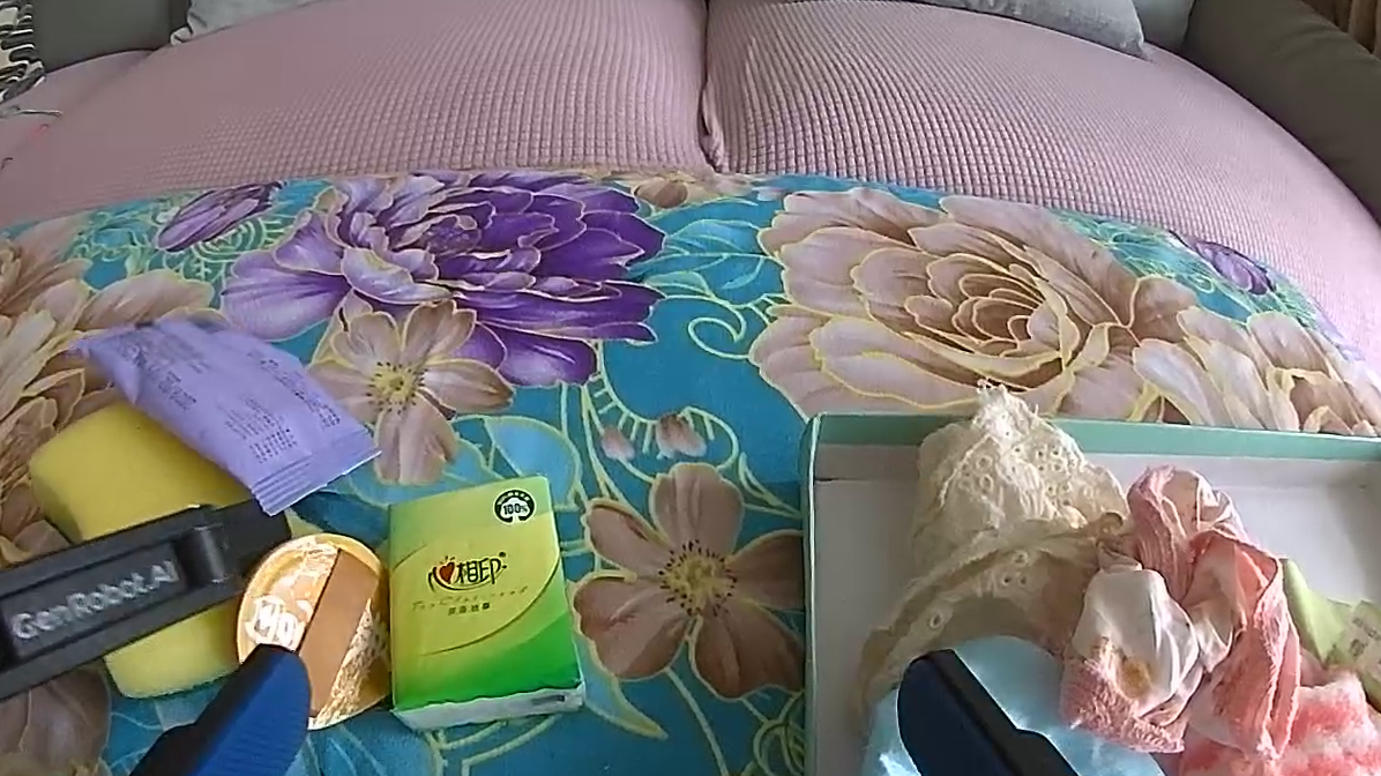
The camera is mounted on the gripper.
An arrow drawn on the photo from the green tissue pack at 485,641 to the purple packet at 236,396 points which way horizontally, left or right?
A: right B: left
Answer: B
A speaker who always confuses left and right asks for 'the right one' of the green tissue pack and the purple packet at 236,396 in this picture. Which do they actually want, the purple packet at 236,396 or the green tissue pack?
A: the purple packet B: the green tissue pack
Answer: A
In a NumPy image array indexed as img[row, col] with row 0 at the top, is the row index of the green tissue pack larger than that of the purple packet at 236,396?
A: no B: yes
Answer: B
